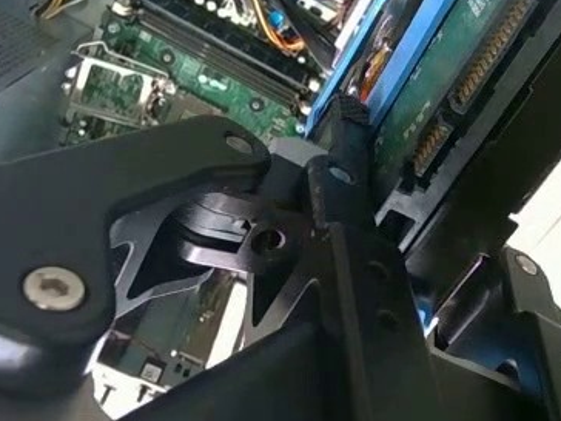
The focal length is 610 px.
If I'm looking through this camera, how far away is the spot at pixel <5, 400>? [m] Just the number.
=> 0.07
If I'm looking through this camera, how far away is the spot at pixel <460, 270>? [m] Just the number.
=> 0.13
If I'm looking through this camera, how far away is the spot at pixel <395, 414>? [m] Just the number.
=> 0.07
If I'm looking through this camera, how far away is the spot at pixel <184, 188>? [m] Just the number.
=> 0.10
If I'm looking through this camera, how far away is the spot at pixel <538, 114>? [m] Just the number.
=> 0.11
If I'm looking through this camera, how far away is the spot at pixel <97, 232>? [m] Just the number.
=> 0.08
